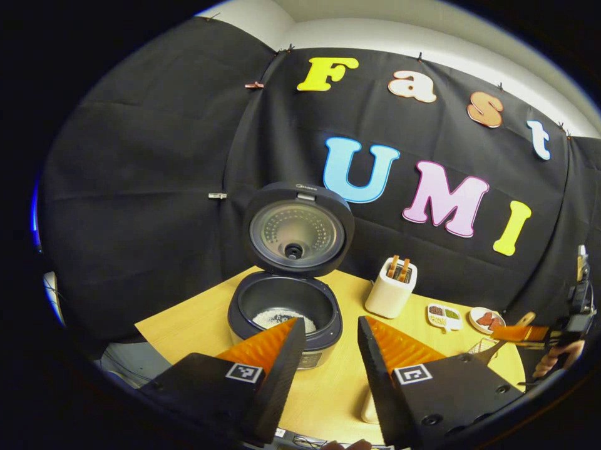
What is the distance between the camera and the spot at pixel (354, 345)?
428 mm or so.
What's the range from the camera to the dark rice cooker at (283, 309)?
About 469 mm.
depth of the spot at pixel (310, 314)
It's 447 mm away.
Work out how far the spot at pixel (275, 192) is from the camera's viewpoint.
Depth: 360 mm.
